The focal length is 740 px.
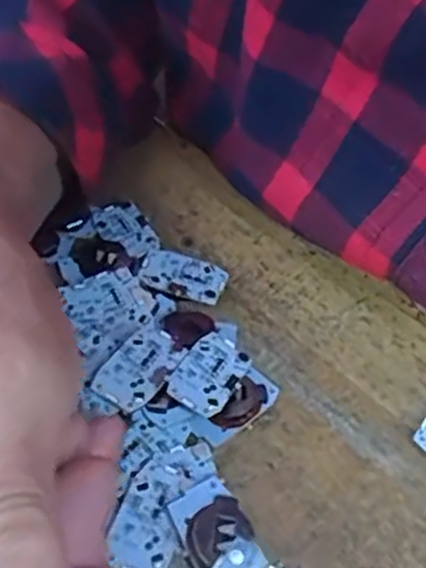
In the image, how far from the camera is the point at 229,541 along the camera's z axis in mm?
197

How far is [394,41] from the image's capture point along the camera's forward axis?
208mm

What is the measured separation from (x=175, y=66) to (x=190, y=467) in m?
0.172

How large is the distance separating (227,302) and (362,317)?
4.8 centimetres

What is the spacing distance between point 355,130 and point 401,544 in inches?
4.90

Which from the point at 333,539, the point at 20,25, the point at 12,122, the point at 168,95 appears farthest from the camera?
the point at 168,95

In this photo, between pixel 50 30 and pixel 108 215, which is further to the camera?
pixel 108 215

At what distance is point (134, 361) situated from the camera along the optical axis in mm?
226

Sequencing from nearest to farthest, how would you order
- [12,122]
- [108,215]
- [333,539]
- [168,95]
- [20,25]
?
[333,539] < [12,122] < [20,25] < [108,215] < [168,95]

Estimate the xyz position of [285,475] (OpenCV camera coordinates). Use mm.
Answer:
(21, 56, 219)

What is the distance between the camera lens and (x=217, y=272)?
267 mm

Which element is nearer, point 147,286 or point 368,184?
point 368,184

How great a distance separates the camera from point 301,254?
0.277 m

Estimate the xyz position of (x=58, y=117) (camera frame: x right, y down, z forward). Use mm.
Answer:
(-49, -54, 237)

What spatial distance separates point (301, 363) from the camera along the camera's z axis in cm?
24.6

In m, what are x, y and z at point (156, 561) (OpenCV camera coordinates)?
(-0.015, 0.073, 0.199)

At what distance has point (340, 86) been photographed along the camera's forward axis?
0.765 ft

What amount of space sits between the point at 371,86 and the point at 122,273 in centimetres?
10.6

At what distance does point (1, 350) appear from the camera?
0.143 m

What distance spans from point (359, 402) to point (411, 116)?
91 millimetres

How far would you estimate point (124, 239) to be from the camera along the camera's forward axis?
0.277 meters

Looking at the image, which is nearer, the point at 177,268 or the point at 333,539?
the point at 333,539

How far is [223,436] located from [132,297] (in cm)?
6.0
